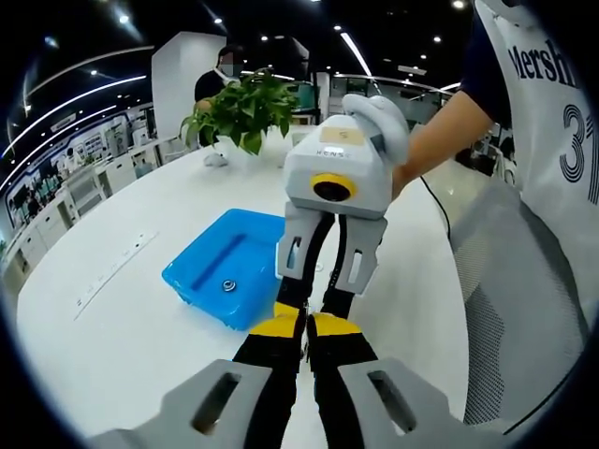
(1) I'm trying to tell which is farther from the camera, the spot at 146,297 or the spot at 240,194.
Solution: Of the two, the spot at 146,297 and the spot at 240,194, the farther is the spot at 240,194.
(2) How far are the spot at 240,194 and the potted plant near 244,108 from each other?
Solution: The distance from the spot at 240,194 to the potted plant near 244,108 is 9.4 inches.
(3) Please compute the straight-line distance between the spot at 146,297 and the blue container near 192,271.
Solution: Between the spot at 146,297 and the blue container near 192,271, the distance is 3.8 inches.
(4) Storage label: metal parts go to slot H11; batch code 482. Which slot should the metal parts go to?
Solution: Slot H11.
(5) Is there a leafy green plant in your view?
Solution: Yes, there is a leafy green plant towards the back of the table.
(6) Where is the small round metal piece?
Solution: The small round metal piece is in the blue tray.
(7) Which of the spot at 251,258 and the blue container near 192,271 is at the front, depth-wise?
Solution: Of the spot at 251,258 and the blue container near 192,271, the shallower in depth is the blue container near 192,271.
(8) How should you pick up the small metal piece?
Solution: Pinch it gently by its edges.
